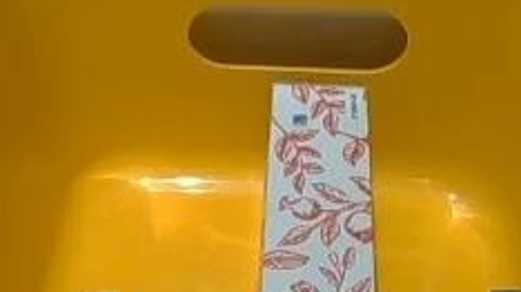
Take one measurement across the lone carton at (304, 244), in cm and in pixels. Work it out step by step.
True size ≈ 3.6 cm
Edges: (261, 244), (375, 244)
Size in pixels = 375 - 261 = 114 px
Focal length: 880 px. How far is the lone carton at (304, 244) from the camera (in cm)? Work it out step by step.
Distance = focal length * true size / size in pixels = 880 * 3.6 / 114 = 27.8 cm
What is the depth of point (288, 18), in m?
0.330
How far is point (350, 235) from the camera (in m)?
0.282
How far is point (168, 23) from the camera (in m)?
0.323
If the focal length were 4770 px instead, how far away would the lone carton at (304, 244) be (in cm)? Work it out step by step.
Distance = focal length * true size / size in pixels = 4770 * 3.6 / 114 = 150.6 cm
